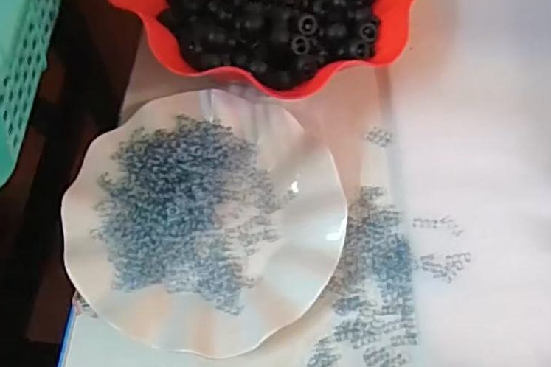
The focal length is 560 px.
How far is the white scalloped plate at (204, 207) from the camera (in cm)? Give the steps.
Endpoints: (62, 223), (346, 223)
Actual size ≈ 19.4 cm
Size in pixels = 346 - 62 = 284 px
Depth = focal length × actual size / size in pixels = 560 × 19.4 / 284 = 38.3 cm
